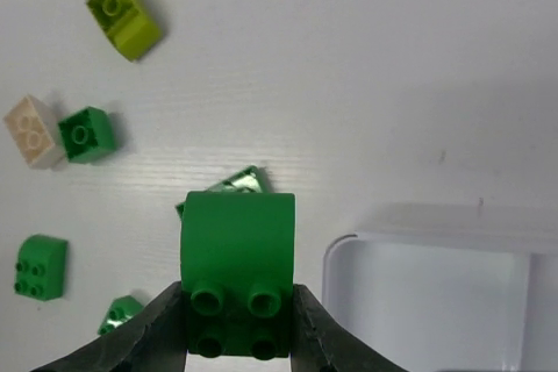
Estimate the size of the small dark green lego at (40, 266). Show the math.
Physical size ≈ 5.1 cm
Endpoints: (38, 299), (43, 235)
Size in pixels = √((43 − 38)² + (299 − 235)²) = 64 px
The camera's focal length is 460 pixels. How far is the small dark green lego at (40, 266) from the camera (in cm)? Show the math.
Distance from the camera = focal length × physical size / size in pixels = 460 × 5.1 / 64 = 36.7 cm
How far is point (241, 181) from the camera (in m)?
0.310
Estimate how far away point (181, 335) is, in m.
0.131
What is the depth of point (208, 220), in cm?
13.5
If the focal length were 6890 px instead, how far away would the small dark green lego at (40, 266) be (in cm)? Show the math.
Distance from the camera = focal length × physical size / size in pixels = 6890 × 5.1 / 64 = 549.0 cm
